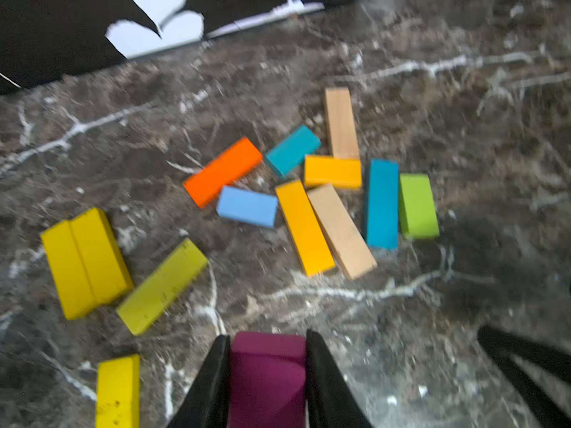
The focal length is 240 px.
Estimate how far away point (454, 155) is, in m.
0.280
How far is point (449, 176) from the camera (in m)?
0.272
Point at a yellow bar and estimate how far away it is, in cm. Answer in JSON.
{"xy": [118, 389], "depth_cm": 20.3}
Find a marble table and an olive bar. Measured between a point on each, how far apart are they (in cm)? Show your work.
Marble table: at (408, 334), depth ≈ 22.2 cm
Olive bar: at (163, 285), depth ≈ 23.0 cm
Difference across the image ≈ 23.4 cm
Depth difference = 23.0 − 22.2 = 0.8 cm
Distance = √(difference across the image² + depth difference²) = √(23.4² + 0.8²) = 23.4 cm
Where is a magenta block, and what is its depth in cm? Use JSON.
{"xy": [266, 374], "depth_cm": 8.2}
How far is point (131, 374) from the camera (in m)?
0.207
